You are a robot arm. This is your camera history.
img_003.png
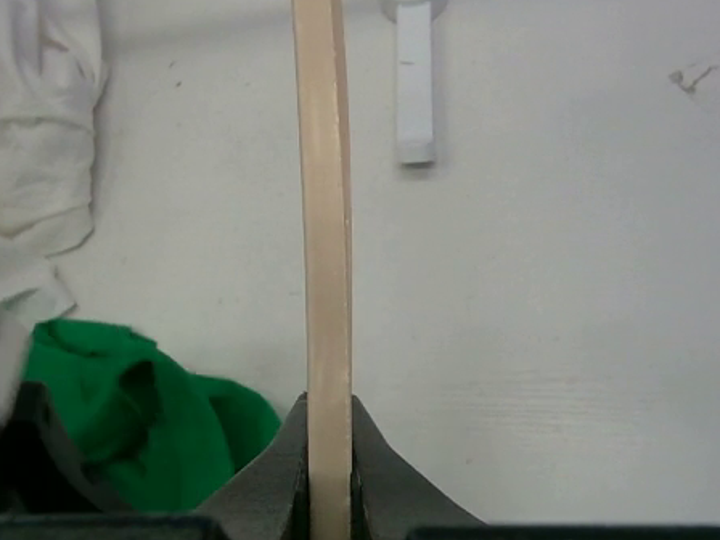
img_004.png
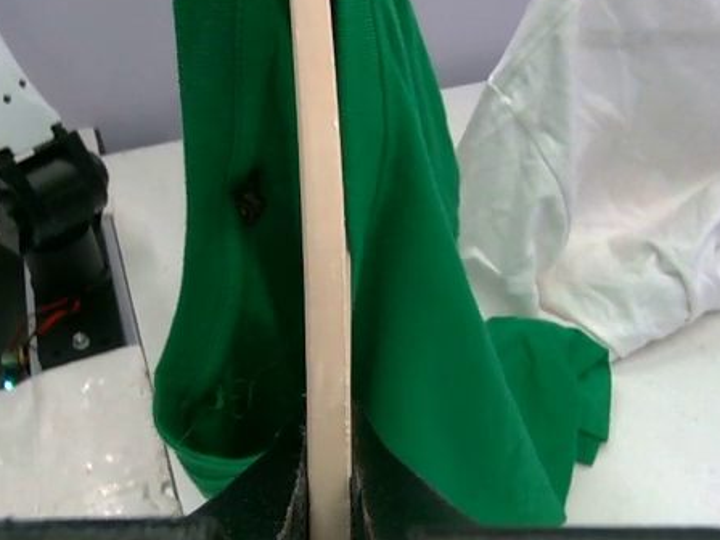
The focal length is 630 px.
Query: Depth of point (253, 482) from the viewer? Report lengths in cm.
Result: About 9.4 centimetres.
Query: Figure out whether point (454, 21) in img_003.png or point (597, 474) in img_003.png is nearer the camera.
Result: Point (597, 474) in img_003.png.
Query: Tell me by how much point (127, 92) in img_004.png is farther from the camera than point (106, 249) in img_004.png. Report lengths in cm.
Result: About 17.5 centimetres.
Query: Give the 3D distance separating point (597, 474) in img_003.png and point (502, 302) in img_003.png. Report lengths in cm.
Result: About 13.4 centimetres.
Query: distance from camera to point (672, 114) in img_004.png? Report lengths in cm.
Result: About 51.3 centimetres.
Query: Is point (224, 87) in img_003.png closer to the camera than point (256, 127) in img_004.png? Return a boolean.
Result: False
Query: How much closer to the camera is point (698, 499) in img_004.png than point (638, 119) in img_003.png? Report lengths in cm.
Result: 7.4 centimetres.
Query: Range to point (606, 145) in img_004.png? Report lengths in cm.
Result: About 52.0 centimetres.
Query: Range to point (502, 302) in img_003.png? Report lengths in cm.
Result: About 46.6 centimetres.
